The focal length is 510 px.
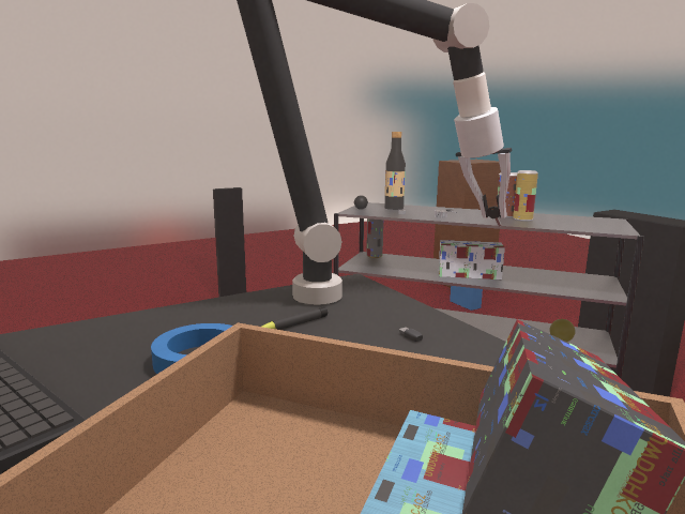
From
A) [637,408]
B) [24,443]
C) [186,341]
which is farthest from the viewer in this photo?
[186,341]

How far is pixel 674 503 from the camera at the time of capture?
1.155 feet

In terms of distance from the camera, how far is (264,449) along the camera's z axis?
443 millimetres

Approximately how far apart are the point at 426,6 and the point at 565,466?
693 mm

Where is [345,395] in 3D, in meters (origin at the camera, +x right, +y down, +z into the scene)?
(0.003, 0.134, 0.493)

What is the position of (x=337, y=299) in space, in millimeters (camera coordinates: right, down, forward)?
(-8, 67, 809)

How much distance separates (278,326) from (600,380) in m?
0.481

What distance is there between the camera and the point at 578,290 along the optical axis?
135.3cm

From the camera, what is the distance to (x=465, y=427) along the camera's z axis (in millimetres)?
366

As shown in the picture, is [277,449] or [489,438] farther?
[277,449]

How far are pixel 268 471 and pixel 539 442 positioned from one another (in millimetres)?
271

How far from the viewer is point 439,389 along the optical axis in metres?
0.455

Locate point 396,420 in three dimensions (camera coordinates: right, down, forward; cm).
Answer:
(5.1, 15.4, 47.9)

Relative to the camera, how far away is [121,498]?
0.384 meters

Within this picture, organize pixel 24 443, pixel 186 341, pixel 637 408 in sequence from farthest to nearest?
pixel 186 341 → pixel 24 443 → pixel 637 408

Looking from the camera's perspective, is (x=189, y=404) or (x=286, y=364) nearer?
(x=189, y=404)

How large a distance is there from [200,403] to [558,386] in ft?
1.151

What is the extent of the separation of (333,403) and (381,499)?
20.9 centimetres

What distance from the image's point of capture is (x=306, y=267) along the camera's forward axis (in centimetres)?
80.1

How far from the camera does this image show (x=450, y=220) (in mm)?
1398

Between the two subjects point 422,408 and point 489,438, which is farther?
point 422,408

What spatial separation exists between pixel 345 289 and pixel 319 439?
17.06 inches

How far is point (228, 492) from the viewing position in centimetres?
39.2
